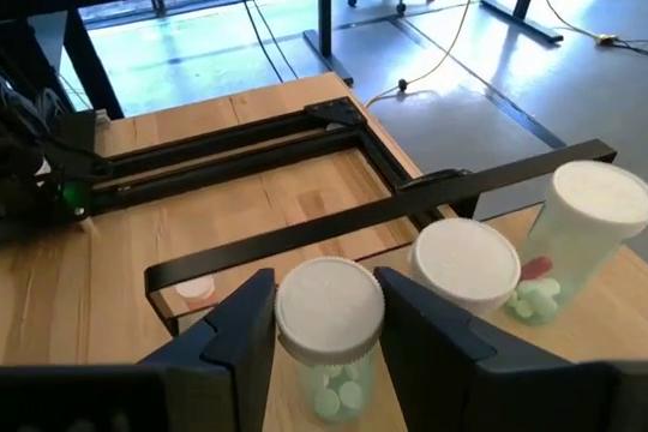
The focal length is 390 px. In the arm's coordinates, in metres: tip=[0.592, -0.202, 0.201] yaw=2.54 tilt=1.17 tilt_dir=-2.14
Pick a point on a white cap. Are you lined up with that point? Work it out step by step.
White cap: at (329, 300)
Where the gripper would land, going straight down: (331, 282)
Error right in the image ≈ -0.001 m
Error up in the image ≈ -0.014 m
Image right, in the arm's axes = (cos(yaw), sin(yaw)) = (cos(2.54), sin(2.54)) = (-0.824, 0.566)
Image up, in the arm's axes = (-sin(yaw), cos(yaw)) = (-0.566, -0.824)
Move = error right × image right + error up × image up = -0.001 × (-0.824, 0.566) + (-0.014) × (-0.566, -0.824) = (0.009, 0.011) m
Goal = tip + move = (0.592, -0.202) + (0.009, 0.011) = (0.601, -0.191) m
Length of the move = √(0.009² + 0.011²) = 0.014 m
Lined up (within 0.02 m)? 0.014 < 0.02, so yes
